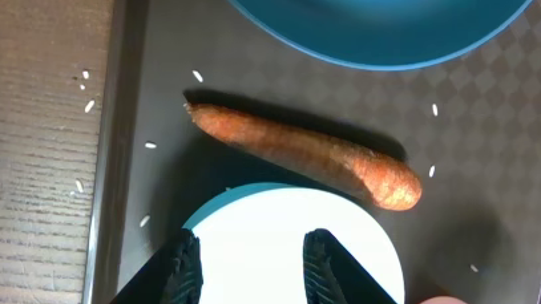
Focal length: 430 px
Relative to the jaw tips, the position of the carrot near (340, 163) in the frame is higher.
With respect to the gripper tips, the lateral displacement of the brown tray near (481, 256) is 14.7 cm to the right.
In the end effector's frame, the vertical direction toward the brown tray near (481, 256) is down.
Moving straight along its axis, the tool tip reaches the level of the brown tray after 12.6 cm.
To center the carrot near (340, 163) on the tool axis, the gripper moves 4.8 cm to the right and 5.3 cm down.
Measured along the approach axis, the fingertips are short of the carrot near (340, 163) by 11.1 cm.
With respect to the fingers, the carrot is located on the right.
